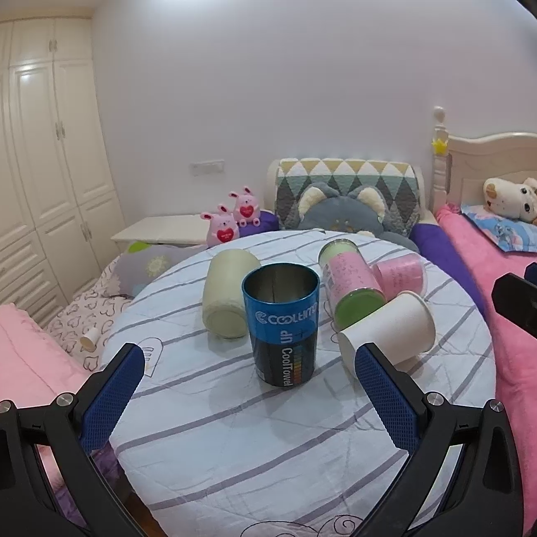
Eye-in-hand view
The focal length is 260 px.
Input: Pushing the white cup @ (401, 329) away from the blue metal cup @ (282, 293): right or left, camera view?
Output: Right.
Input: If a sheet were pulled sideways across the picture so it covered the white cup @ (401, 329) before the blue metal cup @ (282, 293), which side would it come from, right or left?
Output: Right.
